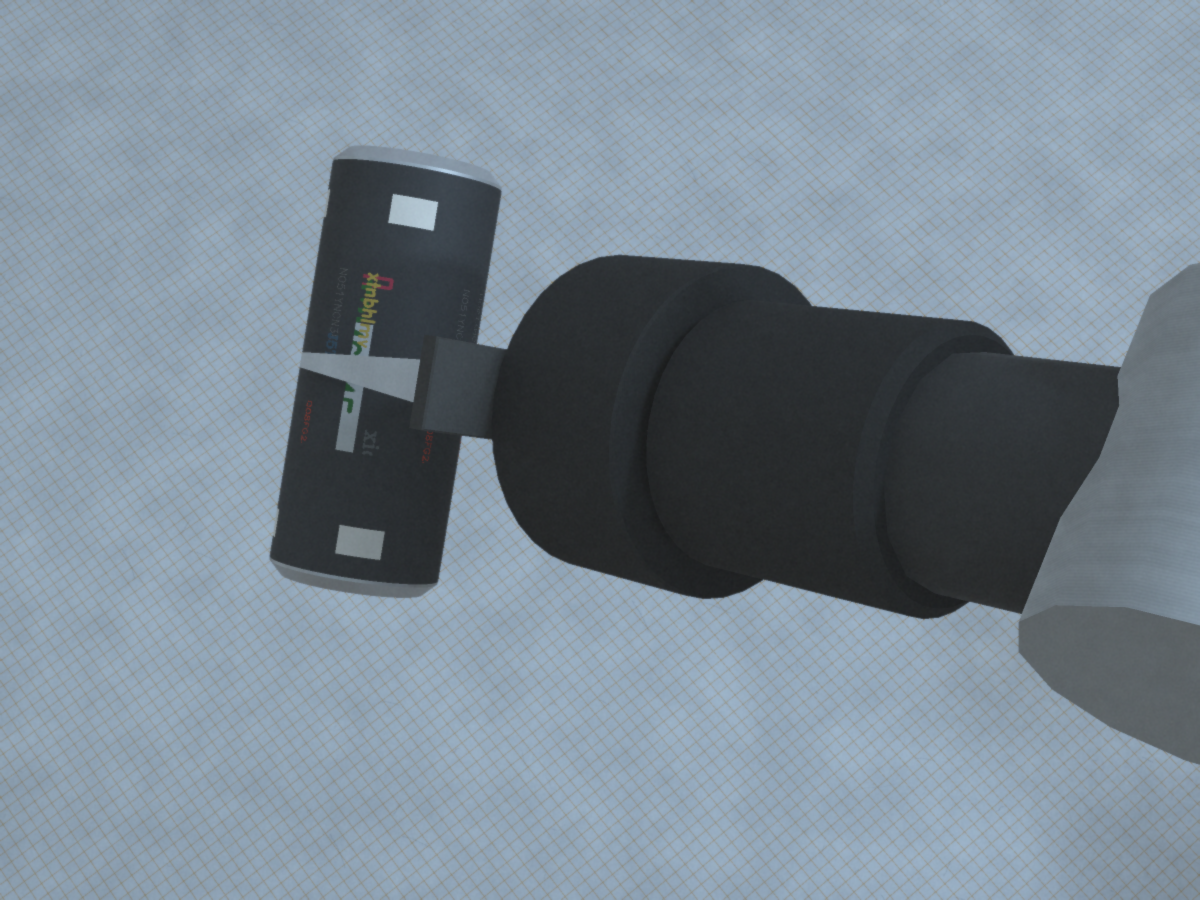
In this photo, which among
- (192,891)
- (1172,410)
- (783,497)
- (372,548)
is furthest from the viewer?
(192,891)

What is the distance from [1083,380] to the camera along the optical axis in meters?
0.342

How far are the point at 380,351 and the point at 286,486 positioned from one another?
53mm

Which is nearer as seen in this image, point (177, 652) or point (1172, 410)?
point (1172, 410)

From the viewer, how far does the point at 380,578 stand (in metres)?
0.512

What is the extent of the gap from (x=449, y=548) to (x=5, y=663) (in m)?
0.393

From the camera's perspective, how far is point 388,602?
4.857ft

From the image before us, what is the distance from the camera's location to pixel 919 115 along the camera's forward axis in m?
1.661

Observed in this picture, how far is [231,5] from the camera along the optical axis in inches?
68.13

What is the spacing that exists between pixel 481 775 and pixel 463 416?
1.036 m

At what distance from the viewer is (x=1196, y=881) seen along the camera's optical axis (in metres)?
1.374

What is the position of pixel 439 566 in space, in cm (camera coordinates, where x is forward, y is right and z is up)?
(53.3, -5.0, -3.6)

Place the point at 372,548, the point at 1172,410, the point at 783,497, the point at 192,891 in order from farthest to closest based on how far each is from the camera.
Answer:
the point at 192,891
the point at 372,548
the point at 783,497
the point at 1172,410

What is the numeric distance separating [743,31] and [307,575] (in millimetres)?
1297

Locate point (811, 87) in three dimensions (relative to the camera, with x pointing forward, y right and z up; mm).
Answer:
(1676, 208, 357)

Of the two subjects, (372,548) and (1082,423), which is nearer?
(1082,423)

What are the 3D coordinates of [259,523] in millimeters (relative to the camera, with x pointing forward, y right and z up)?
(1512, -302, -65)

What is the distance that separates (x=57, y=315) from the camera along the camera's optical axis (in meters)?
1.597

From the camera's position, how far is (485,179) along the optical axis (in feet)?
1.699

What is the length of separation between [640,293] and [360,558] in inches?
5.68

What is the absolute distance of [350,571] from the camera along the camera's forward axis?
50.9cm

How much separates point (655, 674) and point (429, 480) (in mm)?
955
